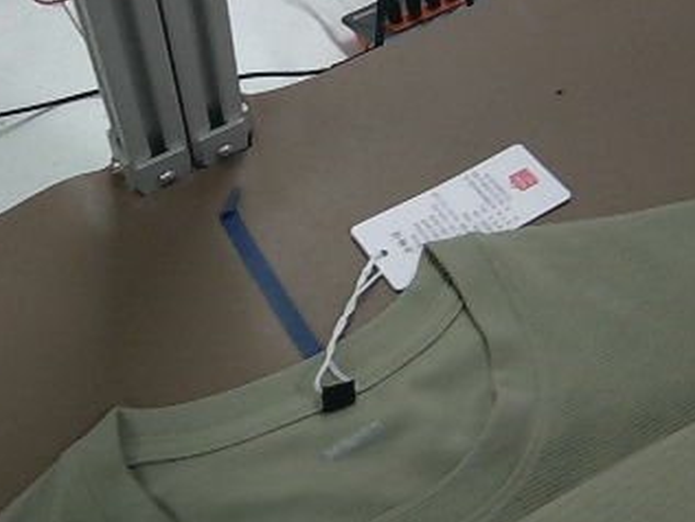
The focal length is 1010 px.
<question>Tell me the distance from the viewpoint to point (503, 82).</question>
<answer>53.7 centimetres</answer>
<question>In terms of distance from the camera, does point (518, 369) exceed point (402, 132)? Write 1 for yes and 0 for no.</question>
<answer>0</answer>
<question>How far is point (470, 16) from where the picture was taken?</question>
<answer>56.5 centimetres</answer>
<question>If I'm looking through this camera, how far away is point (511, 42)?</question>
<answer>55.3 centimetres</answer>
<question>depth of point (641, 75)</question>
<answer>53.8 centimetres</answer>
